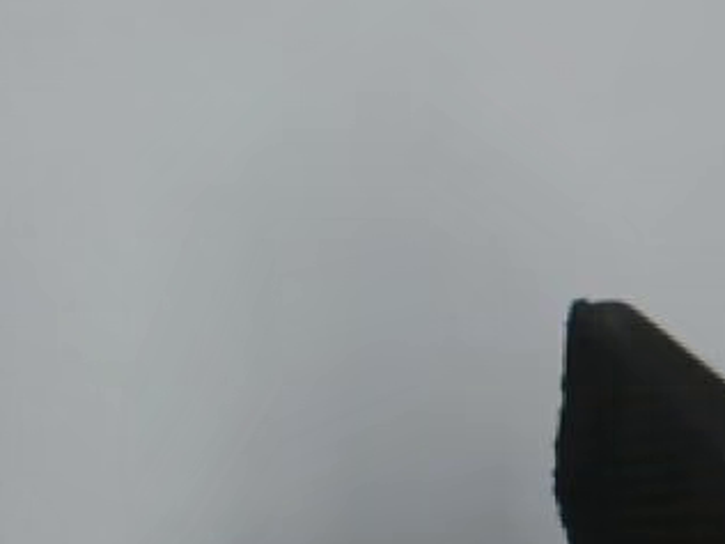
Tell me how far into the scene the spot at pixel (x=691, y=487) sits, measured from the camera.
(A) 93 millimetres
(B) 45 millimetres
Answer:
A
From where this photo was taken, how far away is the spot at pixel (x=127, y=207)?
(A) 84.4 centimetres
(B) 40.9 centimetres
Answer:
B
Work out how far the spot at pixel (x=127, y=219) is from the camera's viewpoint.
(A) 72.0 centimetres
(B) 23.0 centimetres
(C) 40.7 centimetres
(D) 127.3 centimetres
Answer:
C
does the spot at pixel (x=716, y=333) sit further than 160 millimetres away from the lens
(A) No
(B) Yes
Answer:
B
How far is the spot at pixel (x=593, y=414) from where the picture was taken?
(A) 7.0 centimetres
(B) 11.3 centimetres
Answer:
B
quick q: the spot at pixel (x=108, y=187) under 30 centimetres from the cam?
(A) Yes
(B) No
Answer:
B
